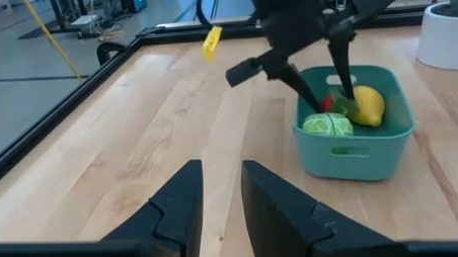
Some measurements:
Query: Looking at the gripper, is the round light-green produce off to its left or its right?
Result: right
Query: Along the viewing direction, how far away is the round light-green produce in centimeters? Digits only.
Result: 33.7
